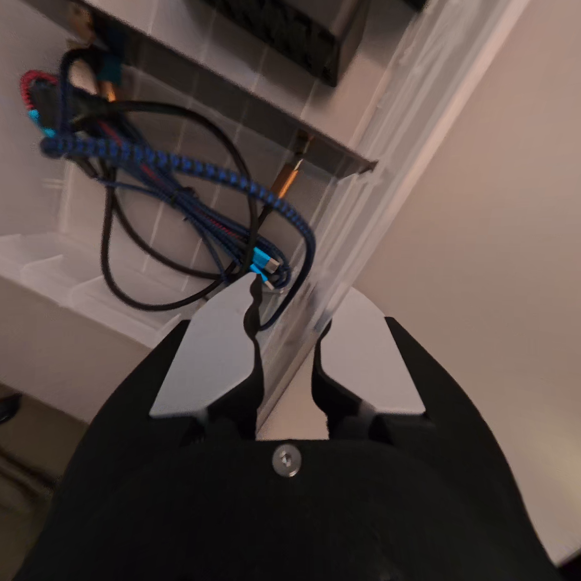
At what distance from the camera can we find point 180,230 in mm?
186

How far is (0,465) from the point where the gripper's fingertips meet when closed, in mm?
437

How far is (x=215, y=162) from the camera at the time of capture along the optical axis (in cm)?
16.8

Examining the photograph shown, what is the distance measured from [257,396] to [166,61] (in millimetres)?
188

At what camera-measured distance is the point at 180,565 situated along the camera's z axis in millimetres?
38

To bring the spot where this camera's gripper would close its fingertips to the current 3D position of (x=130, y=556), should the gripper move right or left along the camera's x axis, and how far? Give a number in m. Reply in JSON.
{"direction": "left", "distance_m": 0.024}

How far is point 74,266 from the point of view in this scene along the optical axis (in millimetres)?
186

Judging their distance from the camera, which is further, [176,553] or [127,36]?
[127,36]

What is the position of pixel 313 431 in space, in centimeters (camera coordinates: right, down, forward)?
(2.2, 13.5, 23.3)

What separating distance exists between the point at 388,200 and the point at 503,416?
0.766 ft

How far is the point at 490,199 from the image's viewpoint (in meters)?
0.155

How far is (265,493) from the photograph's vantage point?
0.045 m

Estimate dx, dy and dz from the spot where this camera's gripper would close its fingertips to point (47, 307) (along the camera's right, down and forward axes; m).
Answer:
(-0.222, 0.023, 0.078)

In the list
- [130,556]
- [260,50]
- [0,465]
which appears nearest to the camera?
[130,556]

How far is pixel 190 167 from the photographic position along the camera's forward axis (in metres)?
0.090

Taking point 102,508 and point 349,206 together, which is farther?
point 349,206

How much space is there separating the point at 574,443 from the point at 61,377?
0.473 m

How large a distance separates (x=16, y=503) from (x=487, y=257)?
533 mm

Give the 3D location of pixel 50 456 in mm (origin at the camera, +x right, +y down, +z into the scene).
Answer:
(-299, 208, 304)

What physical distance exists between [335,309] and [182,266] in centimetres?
13.9

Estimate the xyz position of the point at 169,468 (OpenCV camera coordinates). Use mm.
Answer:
(-24, 36, 49)

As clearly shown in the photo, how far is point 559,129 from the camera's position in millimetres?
140

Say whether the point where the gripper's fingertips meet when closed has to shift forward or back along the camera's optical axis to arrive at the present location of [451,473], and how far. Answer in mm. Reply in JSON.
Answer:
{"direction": "back", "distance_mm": 94}

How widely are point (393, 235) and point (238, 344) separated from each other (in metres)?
0.136

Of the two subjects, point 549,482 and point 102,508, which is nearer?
point 102,508

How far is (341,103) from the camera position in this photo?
0.149 meters

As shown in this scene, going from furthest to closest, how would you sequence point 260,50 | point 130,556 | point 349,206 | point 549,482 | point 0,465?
point 0,465
point 549,482
point 260,50
point 349,206
point 130,556
